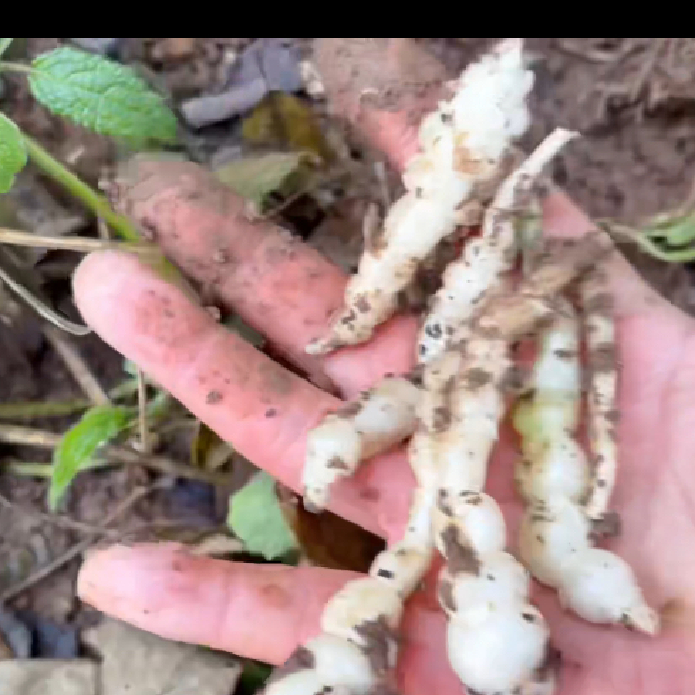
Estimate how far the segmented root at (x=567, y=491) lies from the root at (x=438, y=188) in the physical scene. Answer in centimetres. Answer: roughly 5.6 cm
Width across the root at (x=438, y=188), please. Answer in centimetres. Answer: roughly 1.3 cm
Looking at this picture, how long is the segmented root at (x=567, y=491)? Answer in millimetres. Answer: roughly 53 mm
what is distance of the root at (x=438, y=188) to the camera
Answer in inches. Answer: roughly 10.5 in
